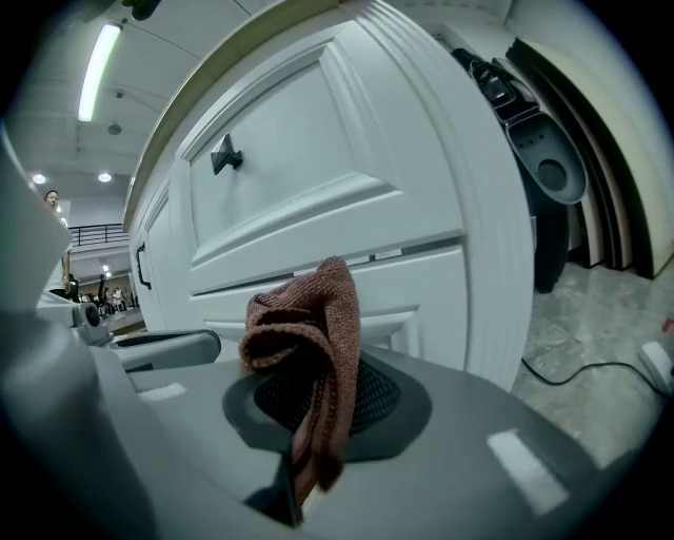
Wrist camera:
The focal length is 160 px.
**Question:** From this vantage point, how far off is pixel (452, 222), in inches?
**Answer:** The depth is 2.9 in.

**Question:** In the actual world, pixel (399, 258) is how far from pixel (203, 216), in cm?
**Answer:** approx 19.8 cm

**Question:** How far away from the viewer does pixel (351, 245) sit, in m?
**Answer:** Roughly 0.092 m from the viewpoint.

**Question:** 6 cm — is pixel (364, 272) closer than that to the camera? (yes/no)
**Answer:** no

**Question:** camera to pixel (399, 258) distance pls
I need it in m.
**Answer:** Approximately 0.087 m.

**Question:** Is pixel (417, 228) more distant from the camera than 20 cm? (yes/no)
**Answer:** no

